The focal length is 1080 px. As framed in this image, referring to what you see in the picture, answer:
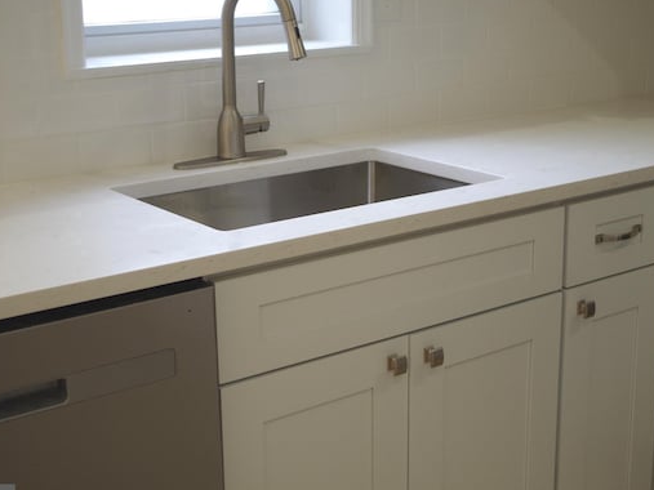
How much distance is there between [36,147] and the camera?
2152 mm

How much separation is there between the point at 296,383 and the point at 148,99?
783 millimetres

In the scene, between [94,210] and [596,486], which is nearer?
[94,210]

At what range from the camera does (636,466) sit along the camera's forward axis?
2.44 meters

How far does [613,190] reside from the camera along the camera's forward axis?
87.7 inches

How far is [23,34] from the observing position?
82.2 inches

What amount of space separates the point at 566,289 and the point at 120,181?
36.5 inches

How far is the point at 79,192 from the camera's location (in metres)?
2.06

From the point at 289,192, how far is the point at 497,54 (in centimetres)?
82

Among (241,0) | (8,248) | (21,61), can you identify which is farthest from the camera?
(241,0)

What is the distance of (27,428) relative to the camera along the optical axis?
1515mm

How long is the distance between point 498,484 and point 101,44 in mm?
1262

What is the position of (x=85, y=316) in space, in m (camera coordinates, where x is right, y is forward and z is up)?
(-0.34, 1.54, -0.10)

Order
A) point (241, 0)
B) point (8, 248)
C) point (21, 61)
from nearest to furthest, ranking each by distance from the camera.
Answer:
point (8, 248), point (21, 61), point (241, 0)

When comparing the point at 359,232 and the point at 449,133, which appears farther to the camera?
the point at 449,133

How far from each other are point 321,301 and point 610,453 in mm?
913

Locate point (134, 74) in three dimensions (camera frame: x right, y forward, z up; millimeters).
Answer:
(-400, 2245, 356)

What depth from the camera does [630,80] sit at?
10.3ft

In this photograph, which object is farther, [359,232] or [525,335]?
[525,335]

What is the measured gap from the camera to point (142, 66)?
7.37ft

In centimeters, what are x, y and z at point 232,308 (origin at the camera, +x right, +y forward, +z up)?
(-15, 171, -10)

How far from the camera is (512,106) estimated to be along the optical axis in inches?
114

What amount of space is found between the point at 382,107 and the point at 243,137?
1.53ft
